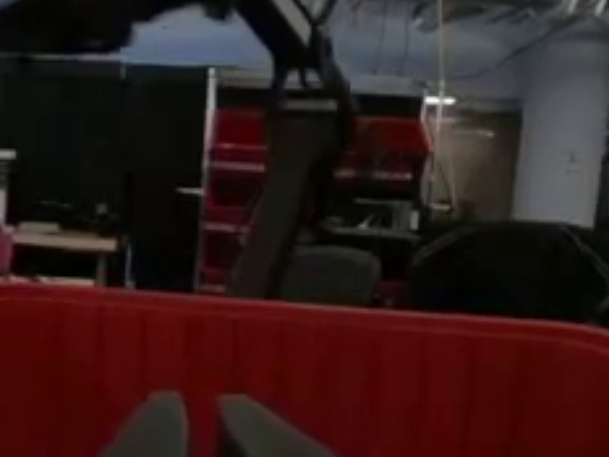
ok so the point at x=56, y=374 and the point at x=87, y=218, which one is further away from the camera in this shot The point at x=87, y=218 is further away.
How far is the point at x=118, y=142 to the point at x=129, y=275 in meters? That's roughly 0.57 m.
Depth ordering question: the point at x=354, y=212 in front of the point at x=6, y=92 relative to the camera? yes
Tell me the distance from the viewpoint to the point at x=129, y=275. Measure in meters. I'd estimate 3.54 m.
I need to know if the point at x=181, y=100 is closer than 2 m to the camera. no
